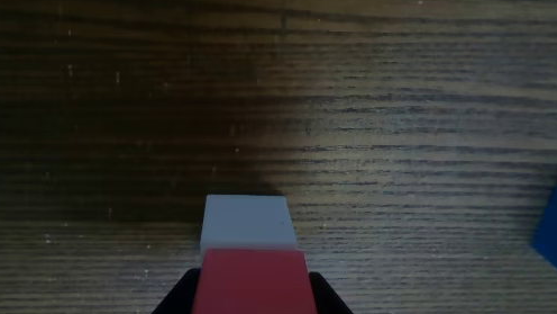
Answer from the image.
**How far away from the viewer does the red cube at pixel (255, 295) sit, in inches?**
about 3.1 in

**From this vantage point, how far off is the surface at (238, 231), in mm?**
about 99 mm

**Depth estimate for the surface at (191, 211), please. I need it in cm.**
about 11.8 cm

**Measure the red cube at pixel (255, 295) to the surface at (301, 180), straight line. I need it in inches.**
about 1.9 in

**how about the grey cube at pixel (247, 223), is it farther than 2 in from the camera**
yes

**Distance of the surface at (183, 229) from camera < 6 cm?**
no

